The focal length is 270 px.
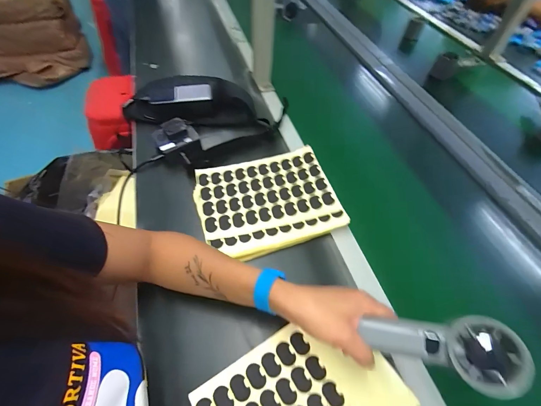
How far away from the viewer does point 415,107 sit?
70.7cm

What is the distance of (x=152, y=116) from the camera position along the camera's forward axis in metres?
0.615

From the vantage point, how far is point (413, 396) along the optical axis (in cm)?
31.4

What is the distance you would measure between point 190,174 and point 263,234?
21.5 centimetres

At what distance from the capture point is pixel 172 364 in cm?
33.1

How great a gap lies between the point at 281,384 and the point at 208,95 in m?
0.539

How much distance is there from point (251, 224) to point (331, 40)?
34.33 inches

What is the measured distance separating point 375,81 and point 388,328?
31.23 inches

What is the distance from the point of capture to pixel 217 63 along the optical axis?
112.8 centimetres

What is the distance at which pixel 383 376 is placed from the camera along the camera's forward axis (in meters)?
0.328

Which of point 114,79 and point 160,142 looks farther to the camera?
point 114,79

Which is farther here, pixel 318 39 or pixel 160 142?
pixel 318 39

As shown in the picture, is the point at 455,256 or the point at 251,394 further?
the point at 455,256

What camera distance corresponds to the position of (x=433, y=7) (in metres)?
1.165

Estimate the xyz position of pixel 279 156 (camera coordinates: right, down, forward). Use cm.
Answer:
(1.8, -9.0, 52.7)

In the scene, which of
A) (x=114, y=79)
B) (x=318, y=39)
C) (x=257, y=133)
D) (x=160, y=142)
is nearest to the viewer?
(x=160, y=142)

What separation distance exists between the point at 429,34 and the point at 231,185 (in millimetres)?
900

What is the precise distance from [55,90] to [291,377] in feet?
8.303

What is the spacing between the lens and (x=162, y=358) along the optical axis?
0.332 meters

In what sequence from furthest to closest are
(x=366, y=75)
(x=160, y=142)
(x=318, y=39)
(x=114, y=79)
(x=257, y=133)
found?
(x=114, y=79) → (x=318, y=39) → (x=366, y=75) → (x=257, y=133) → (x=160, y=142)

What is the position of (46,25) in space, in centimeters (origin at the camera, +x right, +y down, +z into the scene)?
(-152.7, -121.3, 186.3)

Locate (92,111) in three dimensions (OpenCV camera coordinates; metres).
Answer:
(-0.846, -0.438, 1.301)

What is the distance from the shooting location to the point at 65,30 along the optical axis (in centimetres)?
189.2
